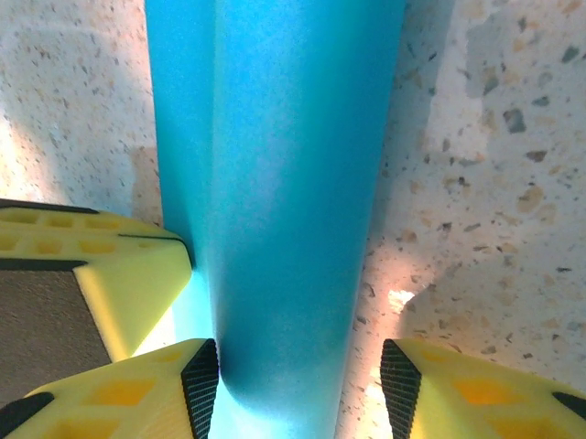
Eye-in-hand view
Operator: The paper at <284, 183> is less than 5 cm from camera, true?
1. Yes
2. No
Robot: 2. No
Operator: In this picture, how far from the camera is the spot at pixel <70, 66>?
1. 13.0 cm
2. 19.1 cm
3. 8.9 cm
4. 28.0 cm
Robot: 1. 13.0 cm
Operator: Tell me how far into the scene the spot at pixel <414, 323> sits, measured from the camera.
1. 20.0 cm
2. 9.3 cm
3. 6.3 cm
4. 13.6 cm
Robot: 2. 9.3 cm
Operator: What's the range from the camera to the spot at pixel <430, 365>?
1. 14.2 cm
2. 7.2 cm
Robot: 2. 7.2 cm
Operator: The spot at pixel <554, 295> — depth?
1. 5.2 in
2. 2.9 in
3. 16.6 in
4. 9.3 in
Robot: 2. 2.9 in
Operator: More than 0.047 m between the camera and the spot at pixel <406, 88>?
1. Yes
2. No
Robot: 1. Yes
